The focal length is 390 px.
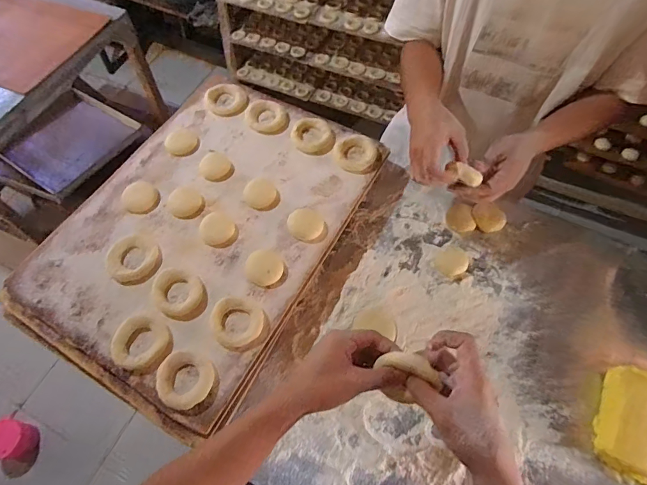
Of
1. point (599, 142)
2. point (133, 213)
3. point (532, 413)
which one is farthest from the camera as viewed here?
point (599, 142)

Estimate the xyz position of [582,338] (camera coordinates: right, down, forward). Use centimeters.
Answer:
(40.0, 15.0, 65.7)

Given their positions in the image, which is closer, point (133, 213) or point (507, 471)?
point (507, 471)

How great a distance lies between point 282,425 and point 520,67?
2.391 feet

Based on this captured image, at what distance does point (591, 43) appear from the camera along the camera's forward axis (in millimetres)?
697

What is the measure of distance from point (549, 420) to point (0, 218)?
2166 mm

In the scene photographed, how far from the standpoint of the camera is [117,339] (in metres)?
0.54

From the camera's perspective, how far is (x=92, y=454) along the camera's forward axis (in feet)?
4.46

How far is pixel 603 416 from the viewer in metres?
0.59

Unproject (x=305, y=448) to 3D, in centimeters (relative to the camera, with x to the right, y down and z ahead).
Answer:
(-2.8, 29.0, 55.0)

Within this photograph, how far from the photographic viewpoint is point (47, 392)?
1431 mm

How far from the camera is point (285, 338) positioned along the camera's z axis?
0.64 meters

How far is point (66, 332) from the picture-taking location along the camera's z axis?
1.844 feet

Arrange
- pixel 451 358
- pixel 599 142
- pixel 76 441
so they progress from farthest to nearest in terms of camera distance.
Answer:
pixel 599 142 > pixel 76 441 > pixel 451 358

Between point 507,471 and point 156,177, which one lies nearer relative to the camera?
point 507,471

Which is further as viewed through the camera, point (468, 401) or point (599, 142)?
point (599, 142)

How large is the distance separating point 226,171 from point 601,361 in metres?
0.68

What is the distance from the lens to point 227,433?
396 mm

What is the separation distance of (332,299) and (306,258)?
0.09 m

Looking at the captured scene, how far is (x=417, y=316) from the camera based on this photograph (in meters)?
0.66

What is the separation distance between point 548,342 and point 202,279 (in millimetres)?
552

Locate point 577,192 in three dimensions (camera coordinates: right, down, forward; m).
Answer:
(1.007, -0.202, 1.687)

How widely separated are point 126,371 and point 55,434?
1253 mm
